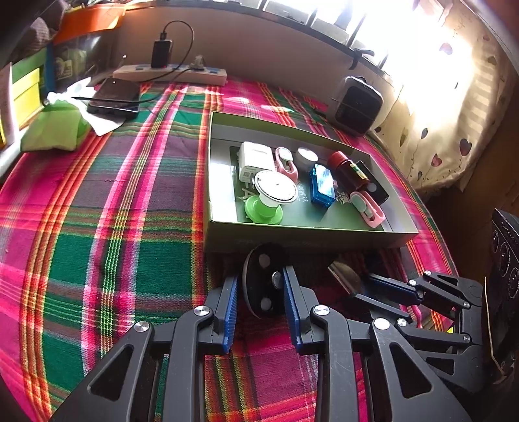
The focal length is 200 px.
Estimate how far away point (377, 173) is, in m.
0.255
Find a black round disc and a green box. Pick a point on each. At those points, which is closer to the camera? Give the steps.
Black round disc: at (259, 285), depth: about 11.0 cm
Green box: at (308, 238), depth: about 13.6 cm
Depths: 11.0 < 13.6
Answer: black round disc
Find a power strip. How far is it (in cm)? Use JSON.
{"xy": [168, 73], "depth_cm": 29.1}
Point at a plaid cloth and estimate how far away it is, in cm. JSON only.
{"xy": [129, 227], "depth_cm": 12.3}
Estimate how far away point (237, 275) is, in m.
0.111
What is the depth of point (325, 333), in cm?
6.7
